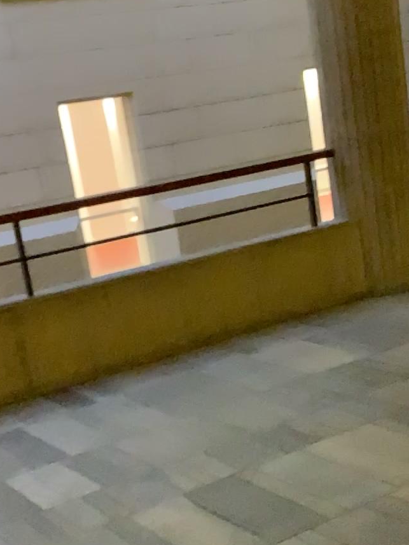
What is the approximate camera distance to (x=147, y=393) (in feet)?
16.2

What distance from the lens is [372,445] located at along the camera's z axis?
3.78 m

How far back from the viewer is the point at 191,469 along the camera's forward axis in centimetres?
386

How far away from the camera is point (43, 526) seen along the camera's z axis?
11.6ft
